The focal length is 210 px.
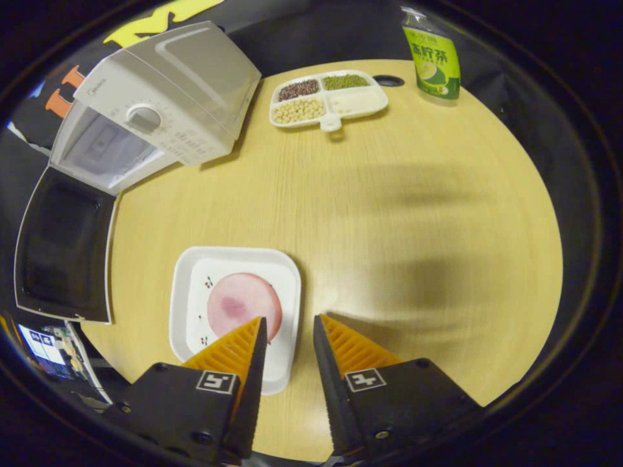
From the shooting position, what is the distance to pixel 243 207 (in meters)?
0.221

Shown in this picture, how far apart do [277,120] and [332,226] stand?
17.9 cm

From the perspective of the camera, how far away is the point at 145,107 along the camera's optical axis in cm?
11.6

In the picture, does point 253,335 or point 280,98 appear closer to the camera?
point 253,335

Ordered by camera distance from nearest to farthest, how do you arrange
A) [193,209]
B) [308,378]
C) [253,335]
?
[253,335] → [308,378] → [193,209]

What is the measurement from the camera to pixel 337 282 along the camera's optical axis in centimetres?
17.0

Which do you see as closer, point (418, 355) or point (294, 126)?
point (418, 355)

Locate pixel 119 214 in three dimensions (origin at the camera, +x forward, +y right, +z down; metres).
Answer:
(0.330, -0.445, -0.057)

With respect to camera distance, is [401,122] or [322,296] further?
[401,122]

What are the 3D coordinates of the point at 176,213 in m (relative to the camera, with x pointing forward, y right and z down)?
(0.253, -0.194, -0.034)

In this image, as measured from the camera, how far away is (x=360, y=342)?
0.106 metres

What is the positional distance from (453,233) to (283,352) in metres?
0.193

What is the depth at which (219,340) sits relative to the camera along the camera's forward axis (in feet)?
0.333

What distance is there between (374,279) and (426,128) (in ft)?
0.675

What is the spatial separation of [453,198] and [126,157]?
0.579 meters

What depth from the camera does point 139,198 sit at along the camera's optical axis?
1.012ft

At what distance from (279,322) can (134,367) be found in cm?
36.5

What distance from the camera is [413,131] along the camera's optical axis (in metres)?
0.192

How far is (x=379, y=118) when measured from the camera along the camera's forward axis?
209 mm

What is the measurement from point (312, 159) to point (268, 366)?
24.6cm

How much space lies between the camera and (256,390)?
70 mm

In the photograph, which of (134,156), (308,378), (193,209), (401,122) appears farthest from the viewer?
(134,156)

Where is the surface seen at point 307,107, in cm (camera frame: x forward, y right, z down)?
(23.1, 0.2, -19.2)
